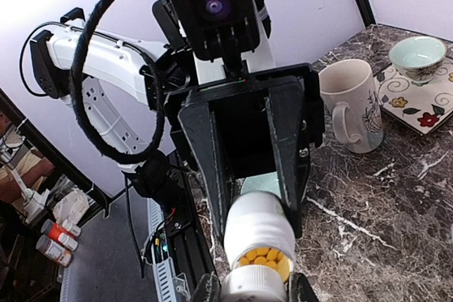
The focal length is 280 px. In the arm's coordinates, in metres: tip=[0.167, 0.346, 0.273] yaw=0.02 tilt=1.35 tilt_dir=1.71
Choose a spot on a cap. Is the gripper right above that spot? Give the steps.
Cap: at (253, 296)
Spot straight below the gripper: (253, 286)
Offset right in the image: about 0.007 m
Offset up in the image: about -0.009 m
Image right, in the arm's axes = (cos(yaw), sin(yaw)) = (cos(0.02), sin(0.02)) = (1.000, 0.020)
Image up, in the arm's axes = (-sin(yaw), cos(yaw)) = (-0.020, 1.000)
Move = offset right * image right + offset up * image up = 0.007 * (1.000, 0.020) + (-0.009) * (-0.020, 1.000) = (0.007, -0.009) m
Target = tip + move = (0.167, 0.346) + (0.007, -0.009) = (0.174, 0.337) m
Distance to move = sqrt(0.007^2 + (-0.009)^2) = 0.011 m
Lined up (within 0.02 m)? 0.011 < 0.02, so yes
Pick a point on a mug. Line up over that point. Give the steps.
Mug: at (358, 88)
Spot straight below the gripper: (253, 286)
Offset right in the image: about 0.097 m
Offset up in the image: about 0.287 m
Image right, in the arm's axes = (cos(yaw), sin(yaw)) = (cos(0.02), sin(0.02)) = (1.000, 0.020)
Image up, in the arm's axes = (-sin(yaw), cos(yaw)) = (-0.020, 1.000)
Move = offset right * image right + offset up * image up = 0.097 * (1.000, 0.020) + 0.287 * (-0.020, 1.000) = (0.091, 0.289) m
Target = tip + move = (0.167, 0.346) + (0.091, 0.289) = (0.258, 0.635) m
Distance to move = sqrt(0.091^2 + 0.289^2) = 0.303 m
Already lined up (within 0.02 m)? 0.303 >= 0.02, so no
